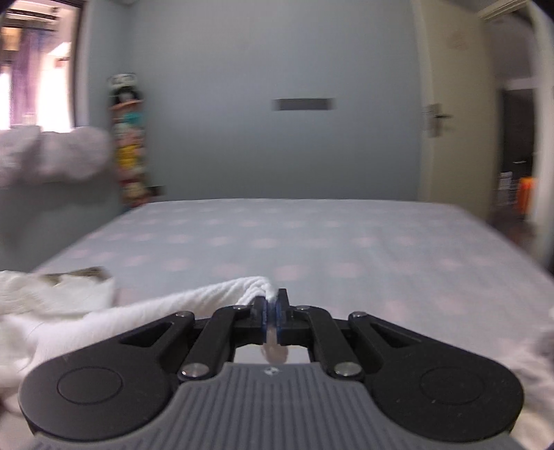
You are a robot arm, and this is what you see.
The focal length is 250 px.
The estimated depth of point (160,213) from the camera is 46.8 in.
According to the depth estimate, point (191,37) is 62.9 in from the camera.
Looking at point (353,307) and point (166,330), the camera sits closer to point (166,330).
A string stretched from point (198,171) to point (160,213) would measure 36.5 in.
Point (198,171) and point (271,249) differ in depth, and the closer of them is point (271,249).
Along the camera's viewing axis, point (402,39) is 53.8 in out.
